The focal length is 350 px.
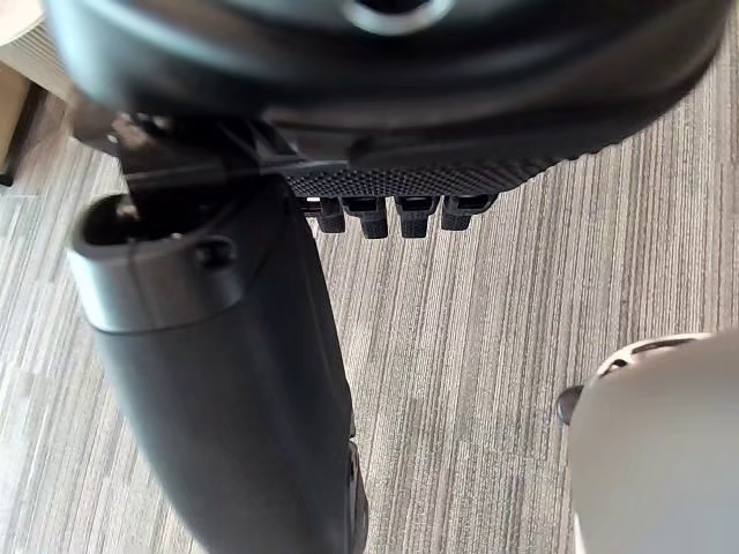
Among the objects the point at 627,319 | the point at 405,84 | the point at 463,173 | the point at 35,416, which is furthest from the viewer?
the point at 35,416

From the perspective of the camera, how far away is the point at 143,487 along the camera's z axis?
736 mm

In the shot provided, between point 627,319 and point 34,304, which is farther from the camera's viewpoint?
point 34,304

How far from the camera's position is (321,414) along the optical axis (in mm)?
61

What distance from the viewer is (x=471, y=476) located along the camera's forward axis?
564 mm

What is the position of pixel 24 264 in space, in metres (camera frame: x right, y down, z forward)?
(-1.009, -0.051, 0.974)

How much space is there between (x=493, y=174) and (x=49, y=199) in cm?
137.2

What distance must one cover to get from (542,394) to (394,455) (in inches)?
10.55

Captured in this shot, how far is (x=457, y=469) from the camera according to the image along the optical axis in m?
0.57

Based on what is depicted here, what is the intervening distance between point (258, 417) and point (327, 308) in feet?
0.07

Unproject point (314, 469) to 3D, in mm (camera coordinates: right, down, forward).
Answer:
(-11, 32, 60)

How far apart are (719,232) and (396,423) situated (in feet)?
1.97

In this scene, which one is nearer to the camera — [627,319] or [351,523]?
[351,523]

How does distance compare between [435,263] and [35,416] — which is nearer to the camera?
[435,263]

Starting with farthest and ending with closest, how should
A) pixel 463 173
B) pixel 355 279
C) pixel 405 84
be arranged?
pixel 355 279, pixel 463 173, pixel 405 84

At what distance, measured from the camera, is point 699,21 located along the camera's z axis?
0.04 m

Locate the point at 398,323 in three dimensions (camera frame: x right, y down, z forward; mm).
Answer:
(40, 77, 648)

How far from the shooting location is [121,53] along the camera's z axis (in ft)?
0.11

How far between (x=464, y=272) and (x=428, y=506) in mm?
397

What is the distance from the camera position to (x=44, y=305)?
0.92 meters

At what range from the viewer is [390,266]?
67.6cm

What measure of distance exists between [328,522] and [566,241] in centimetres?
63.0

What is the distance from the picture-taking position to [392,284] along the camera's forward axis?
66.7cm
